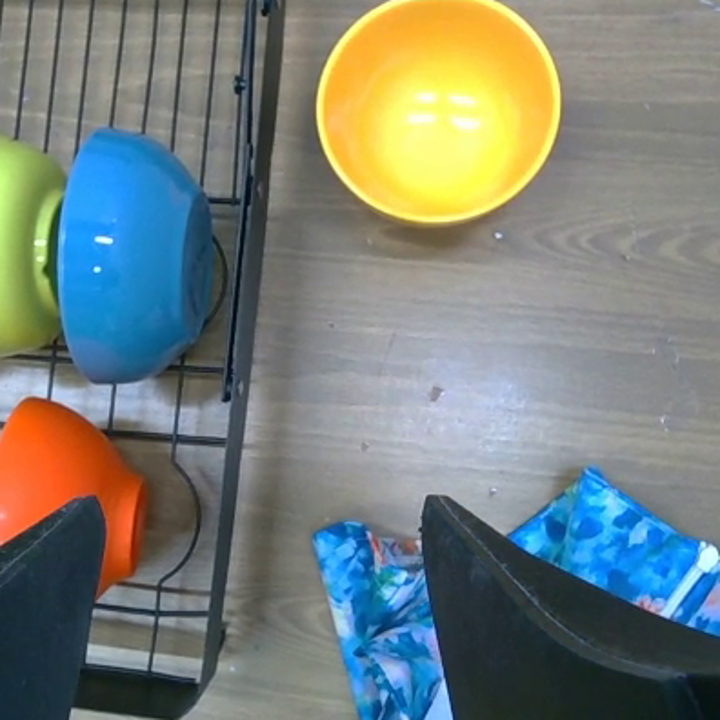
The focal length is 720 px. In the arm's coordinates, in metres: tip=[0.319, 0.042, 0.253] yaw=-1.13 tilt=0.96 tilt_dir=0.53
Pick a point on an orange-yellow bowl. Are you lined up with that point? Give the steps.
Orange-yellow bowl: pixel (439, 102)
Going straight down, the gripper lands at: (329, 492)
Error right in the picture ≈ 0.061 m
Error up in the picture ≈ 0.201 m
Picture right, in the arm's axes = (cos(yaw), sin(yaw)) = (cos(-1.13), sin(-1.13)) = (0.427, -0.904)
Picture up, in the arm's axes = (-sin(yaw), cos(yaw)) = (0.904, 0.427)
Move = error right × picture right + error up × picture up = 0.061 × (0.427, -0.904) + 0.201 × (0.904, 0.427) = (0.208, 0.031) m
Target = tip + move = (0.319, 0.042) + (0.208, 0.031) = (0.527, 0.073) m
Distance to move = √(0.208² + 0.031²) = 0.210 m
Lined up (within 0.02 m)? 0.210 ≥ 0.02, so no
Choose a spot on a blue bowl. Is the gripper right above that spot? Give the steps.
Blue bowl: pixel (135, 251)
Going straight down, the gripper lands at: (329, 492)
Error right in the picture ≈ -0.069 m
Error up in the picture ≈ 0.099 m
Picture right, in the arm's axes = (cos(yaw), sin(yaw)) = (cos(-1.13), sin(-1.13)) = (0.427, -0.904)
Picture up, in the arm's axes = (-sin(yaw), cos(yaw)) = (0.904, 0.427)
Move = error right × picture right + error up × picture up = -0.069 × (0.427, -0.904) + 0.099 × (0.904, 0.427) = (0.060, 0.105) m
Target = tip + move = (0.319, 0.042) + (0.060, 0.105) = (0.379, 0.147) m
Distance to move = √(0.060² + 0.105²) = 0.121 m
Lined up (within 0.02 m)? 0.121 ≥ 0.02, so no
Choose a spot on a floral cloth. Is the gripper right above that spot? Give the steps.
Floral cloth: pixel (593, 533)
Going straight down, the gripper lands at: (329, 492)
Error right in the picture ≈ 0.126 m
Error up in the picture ≈ -0.019 m
Picture right, in the arm's axes = (cos(yaw), sin(yaw)) = (cos(-1.13), sin(-1.13)) = (0.427, -0.904)
Picture up, in the arm's axes = (-sin(yaw), cos(yaw)) = (0.904, 0.427)
Move = error right × picture right + error up × picture up = 0.126 × (0.427, -0.904) + (-0.019) × (0.904, 0.427) = (0.037, -0.122) m
Target = tip + move = (0.319, 0.042) + (0.037, -0.122) = (0.356, -0.080) m
Distance to move = √(0.037² + (-0.122)²) = 0.127 m
Lined up (within 0.02 m)? 0.127 ≥ 0.02, so no
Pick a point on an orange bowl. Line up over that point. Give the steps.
Orange bowl: pixel (55, 460)
Going straight down, the gripper lands at: (329, 492)
Error right in the picture ≈ -0.110 m
Error up in the picture ≈ 0.016 m
Picture right, in the arm's axes = (cos(yaw), sin(yaw)) = (cos(-1.13), sin(-1.13)) = (0.427, -0.904)
Picture up, in the arm's axes = (-sin(yaw), cos(yaw)) = (0.904, 0.427)
Move = error right × picture right + error up × picture up = -0.110 × (0.427, -0.904) + 0.016 × (0.904, 0.427) = (-0.033, 0.106) m
Target = tip + move = (0.319, 0.042) + (-0.033, 0.106) = (0.286, 0.148) m
Distance to move = √((-0.033)² + 0.106²) = 0.111 m
Lined up before moving (within 0.02 m)? 0.111 ≥ 0.02, so no
